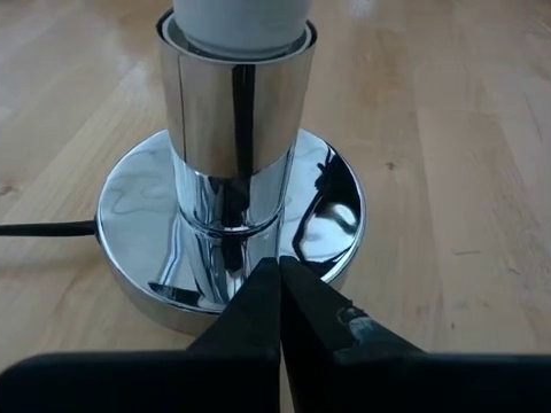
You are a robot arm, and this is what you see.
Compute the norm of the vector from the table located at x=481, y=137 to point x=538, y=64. In the real scene, the table located at x=481, y=137 and point x=538, y=64 are separated by 10.8 cm, point to point.
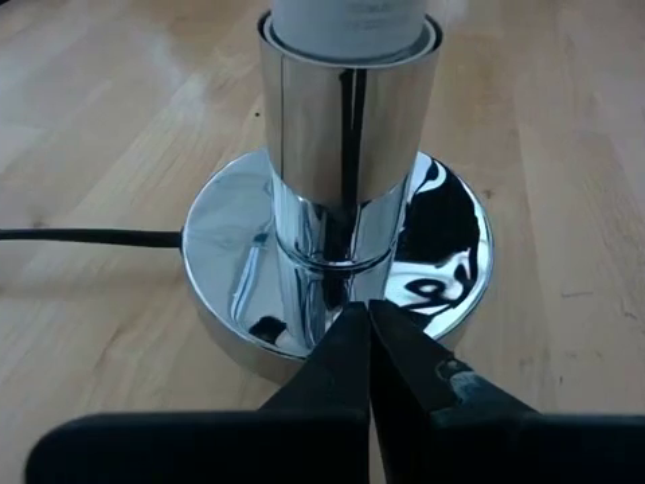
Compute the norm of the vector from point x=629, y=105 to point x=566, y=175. In the real scene, point x=629, y=105 and point x=566, y=175 are separated by 8.0 cm, point to point.
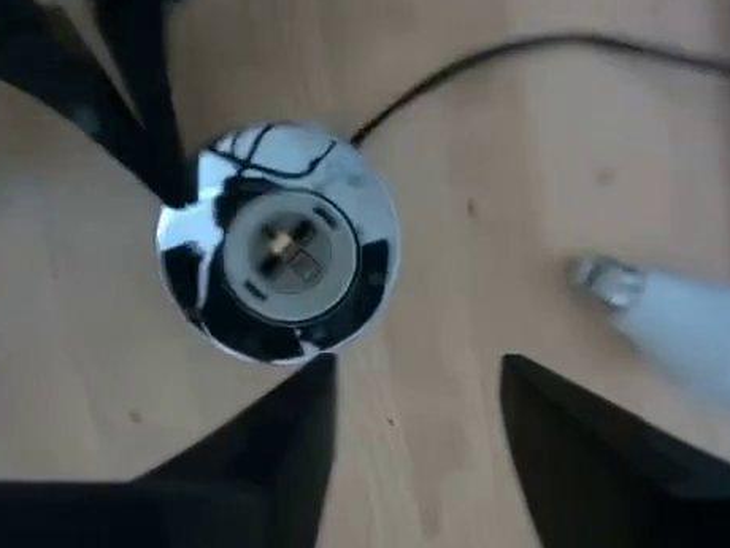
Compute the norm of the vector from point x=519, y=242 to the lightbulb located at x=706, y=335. In the real scene, point x=519, y=242 and the lightbulb located at x=706, y=335 are separated by 10.9 cm, point to point.
